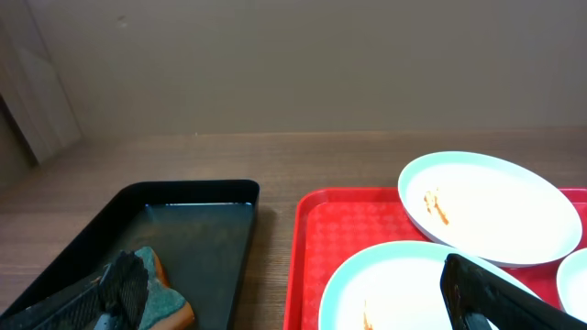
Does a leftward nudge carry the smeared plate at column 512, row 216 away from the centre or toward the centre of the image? Toward the centre
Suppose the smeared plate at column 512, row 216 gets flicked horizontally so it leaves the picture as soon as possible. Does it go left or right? Right
